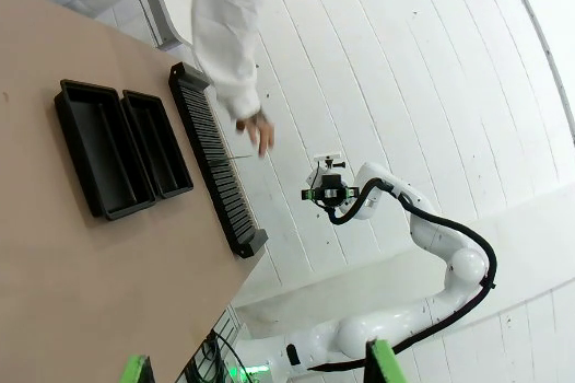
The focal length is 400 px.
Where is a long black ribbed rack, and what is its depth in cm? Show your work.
Position in the image: (246, 238)
Edge pixels: (179, 63), (253, 254)
Size in pixels = sqrt((253 - 179)^2 + (254 - 63)^2) = 205 px
True size ≈ 47.2 cm
Depth = focal length * true size / size in pixels = 400 * 47.2 / 205 = 92.1 cm
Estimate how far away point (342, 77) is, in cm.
193.3
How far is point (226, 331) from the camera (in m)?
1.038
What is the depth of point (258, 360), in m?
1.007
